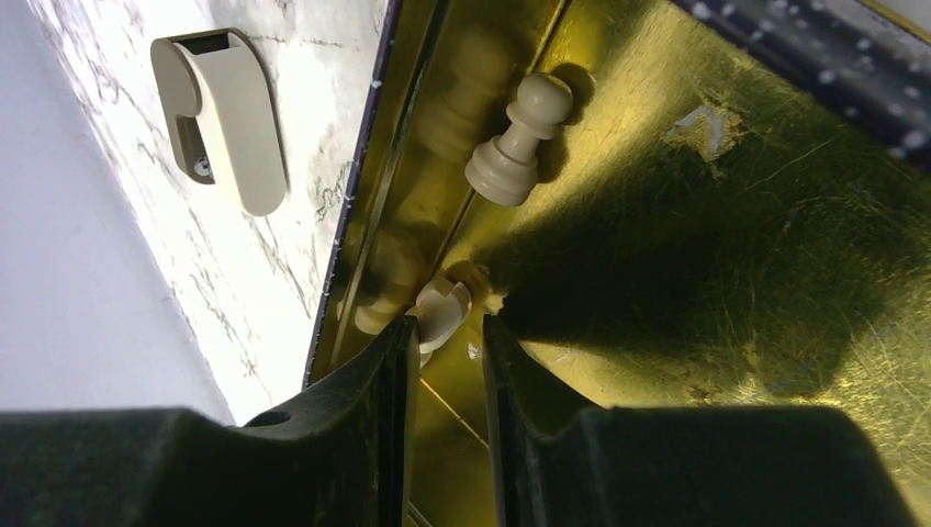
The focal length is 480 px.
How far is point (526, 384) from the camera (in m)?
0.09
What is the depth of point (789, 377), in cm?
10.0
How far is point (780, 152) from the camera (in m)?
0.08
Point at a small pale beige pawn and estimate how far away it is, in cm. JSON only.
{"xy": [502, 164], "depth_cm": 10.3}
